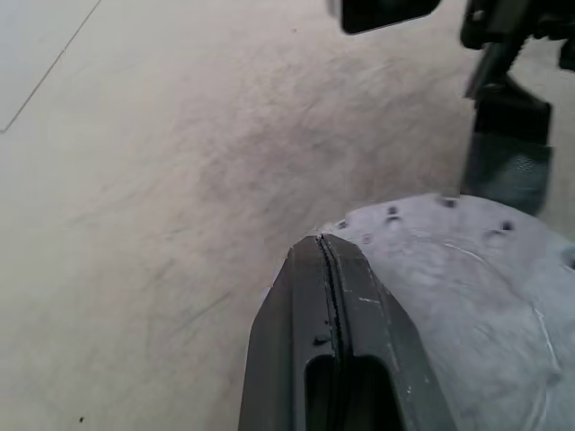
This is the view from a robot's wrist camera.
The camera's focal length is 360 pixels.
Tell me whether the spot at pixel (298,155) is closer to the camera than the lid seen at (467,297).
nope

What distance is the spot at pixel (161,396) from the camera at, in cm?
11.0 centimeters, roughly.

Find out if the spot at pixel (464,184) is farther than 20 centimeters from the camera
nope

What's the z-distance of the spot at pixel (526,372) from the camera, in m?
0.076 meters.

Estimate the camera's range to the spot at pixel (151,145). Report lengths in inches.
Around 7.0 inches.

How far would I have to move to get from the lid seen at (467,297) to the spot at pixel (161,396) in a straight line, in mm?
They're about 94 millimeters apart.

